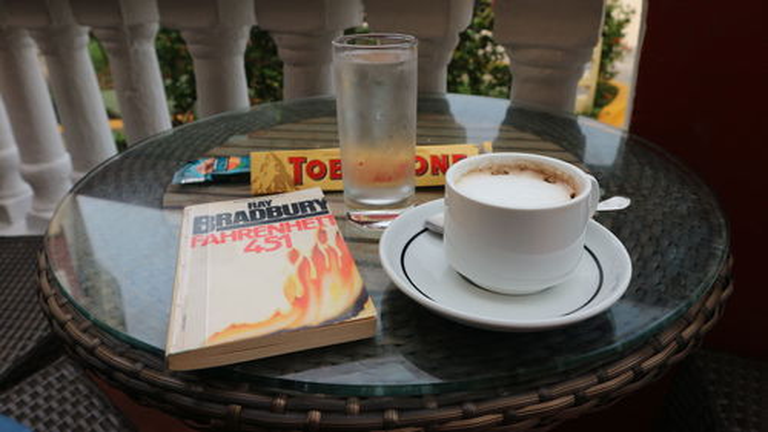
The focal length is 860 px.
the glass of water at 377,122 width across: 0.056 m.
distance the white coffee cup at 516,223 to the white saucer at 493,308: 0.055 m.
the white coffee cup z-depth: 0.485 m.
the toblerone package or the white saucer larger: The toblerone package.
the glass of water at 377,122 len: 0.134 m.
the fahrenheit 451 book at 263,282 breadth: 0.112 m.
